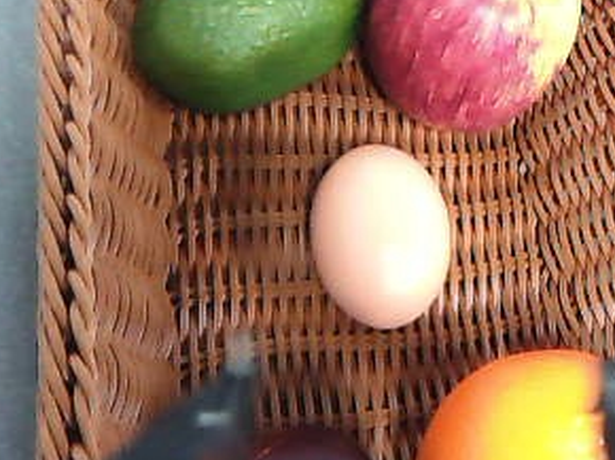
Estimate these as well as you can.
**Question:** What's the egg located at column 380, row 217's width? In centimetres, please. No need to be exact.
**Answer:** roughly 4 cm

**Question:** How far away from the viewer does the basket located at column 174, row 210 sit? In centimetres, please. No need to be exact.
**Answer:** Somewhere near 31 cm.

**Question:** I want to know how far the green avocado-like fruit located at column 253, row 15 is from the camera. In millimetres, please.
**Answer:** Approximately 294 mm.

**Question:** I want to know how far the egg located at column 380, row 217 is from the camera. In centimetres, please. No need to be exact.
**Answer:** Roughly 29 cm.

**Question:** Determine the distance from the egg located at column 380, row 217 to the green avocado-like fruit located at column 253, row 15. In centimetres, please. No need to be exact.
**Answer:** Around 7 cm.

